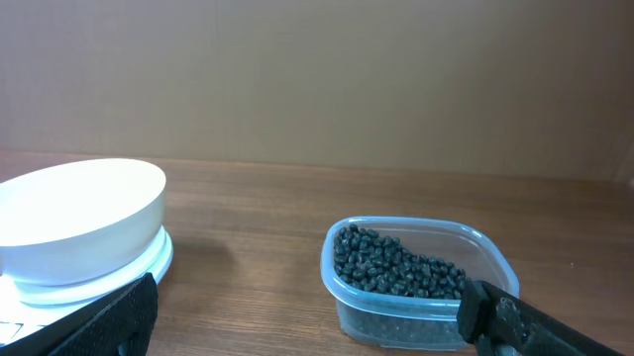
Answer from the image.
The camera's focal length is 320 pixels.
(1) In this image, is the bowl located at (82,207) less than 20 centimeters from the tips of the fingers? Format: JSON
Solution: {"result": false}
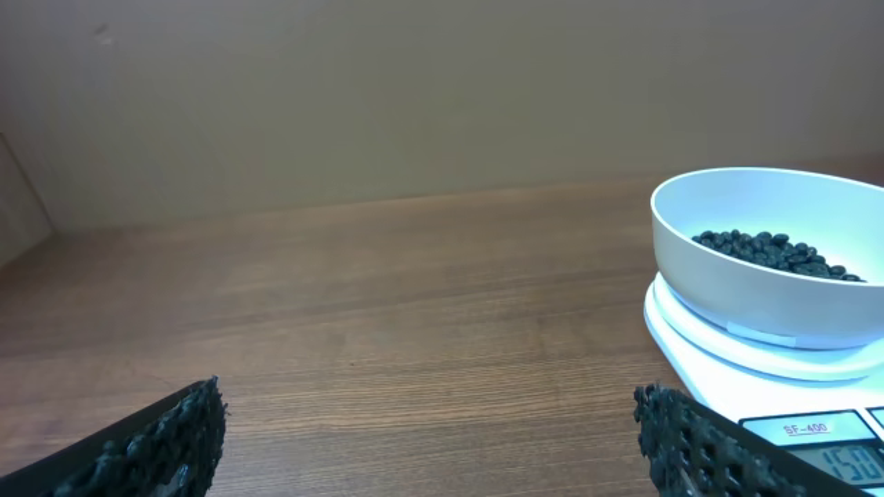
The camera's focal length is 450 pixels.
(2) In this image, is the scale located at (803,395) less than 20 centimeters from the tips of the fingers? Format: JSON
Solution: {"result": false}
